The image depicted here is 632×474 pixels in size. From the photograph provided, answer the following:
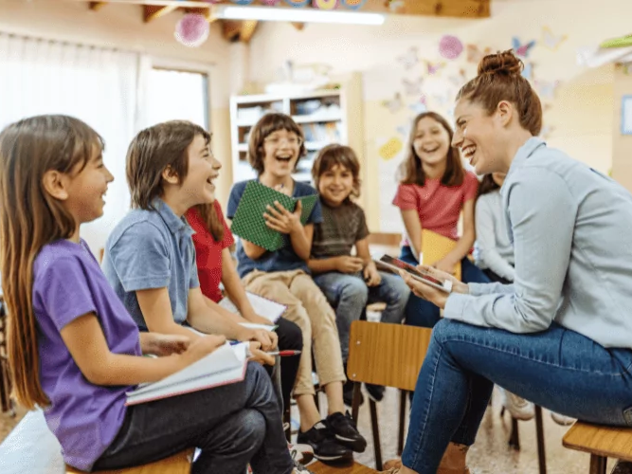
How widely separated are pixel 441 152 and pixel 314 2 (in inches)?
74.8

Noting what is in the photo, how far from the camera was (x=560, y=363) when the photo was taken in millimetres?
1243

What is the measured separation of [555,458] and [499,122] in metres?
1.46

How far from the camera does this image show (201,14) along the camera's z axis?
205 inches

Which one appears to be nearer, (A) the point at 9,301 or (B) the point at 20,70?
(A) the point at 9,301

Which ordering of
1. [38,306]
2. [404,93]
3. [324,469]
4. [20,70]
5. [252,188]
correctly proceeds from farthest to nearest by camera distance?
[404,93] > [20,70] > [252,188] > [324,469] > [38,306]

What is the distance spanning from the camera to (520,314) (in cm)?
128

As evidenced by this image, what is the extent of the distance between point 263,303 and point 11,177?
1.08 m

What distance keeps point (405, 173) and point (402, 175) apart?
0.08 feet

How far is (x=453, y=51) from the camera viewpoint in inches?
198

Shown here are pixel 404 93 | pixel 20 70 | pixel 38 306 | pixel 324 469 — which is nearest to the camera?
pixel 38 306

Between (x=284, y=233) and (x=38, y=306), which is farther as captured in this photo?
(x=284, y=233)

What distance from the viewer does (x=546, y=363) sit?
126 centimetres

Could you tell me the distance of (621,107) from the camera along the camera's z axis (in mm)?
3895

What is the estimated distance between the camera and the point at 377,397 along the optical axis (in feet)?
7.27

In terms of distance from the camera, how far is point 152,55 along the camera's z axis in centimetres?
520

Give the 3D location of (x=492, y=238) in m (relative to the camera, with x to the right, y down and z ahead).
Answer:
(0.75, 0.01, 2.62)

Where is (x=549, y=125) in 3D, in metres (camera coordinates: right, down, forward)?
(1.79, -0.85, 4.71)

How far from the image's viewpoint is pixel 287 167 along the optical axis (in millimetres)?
2608

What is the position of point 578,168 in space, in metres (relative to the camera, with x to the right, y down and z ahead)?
(0.54, -0.14, 1.27)

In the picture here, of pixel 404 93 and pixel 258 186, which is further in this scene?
pixel 404 93

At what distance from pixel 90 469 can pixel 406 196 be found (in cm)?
194

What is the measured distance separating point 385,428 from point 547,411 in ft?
2.51
